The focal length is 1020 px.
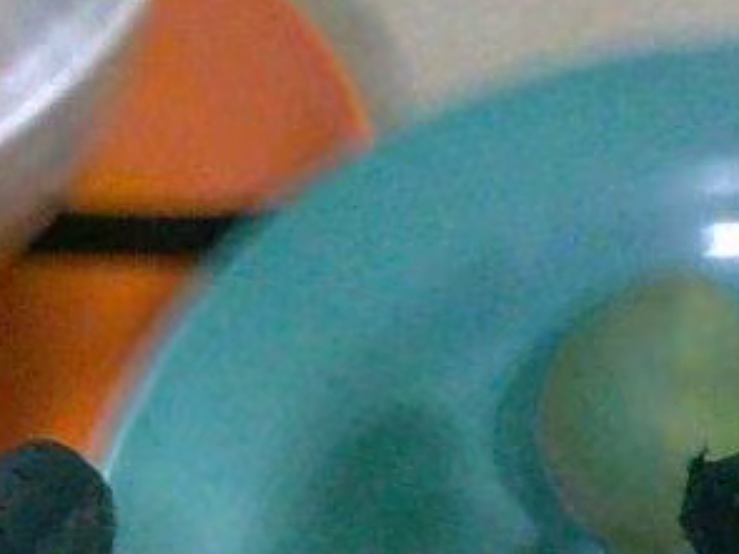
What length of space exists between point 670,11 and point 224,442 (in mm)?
175

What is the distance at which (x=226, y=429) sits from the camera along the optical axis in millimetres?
140

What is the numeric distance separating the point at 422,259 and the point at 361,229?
0.01 meters

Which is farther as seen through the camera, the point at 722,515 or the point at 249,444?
the point at 249,444

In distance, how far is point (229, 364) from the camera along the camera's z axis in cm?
14.3

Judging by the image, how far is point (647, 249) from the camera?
17.5 centimetres

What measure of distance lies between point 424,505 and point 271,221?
49mm

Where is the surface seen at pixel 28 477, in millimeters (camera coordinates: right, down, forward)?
(-30, 17, 87)

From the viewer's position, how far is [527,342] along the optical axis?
0.17m

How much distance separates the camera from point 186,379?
14.0cm

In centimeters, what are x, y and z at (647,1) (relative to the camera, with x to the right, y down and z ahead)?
(6.8, -6.6, 26.1)

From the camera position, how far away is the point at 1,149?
129mm

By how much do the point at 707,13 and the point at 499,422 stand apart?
0.468 ft

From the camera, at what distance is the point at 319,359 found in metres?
0.15

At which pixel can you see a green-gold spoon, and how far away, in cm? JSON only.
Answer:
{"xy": [647, 394], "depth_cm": 15.6}

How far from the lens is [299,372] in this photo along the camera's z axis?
14.9 centimetres
